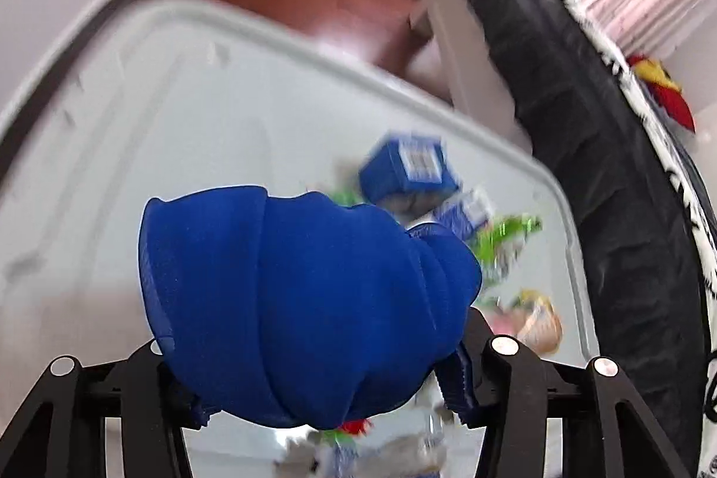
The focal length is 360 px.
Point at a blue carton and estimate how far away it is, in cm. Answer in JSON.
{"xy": [407, 177], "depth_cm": 28.0}
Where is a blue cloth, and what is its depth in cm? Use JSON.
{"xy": [302, 310], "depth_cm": 6.2}
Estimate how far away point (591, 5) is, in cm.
161.6
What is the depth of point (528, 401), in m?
0.056
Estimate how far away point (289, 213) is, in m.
0.075
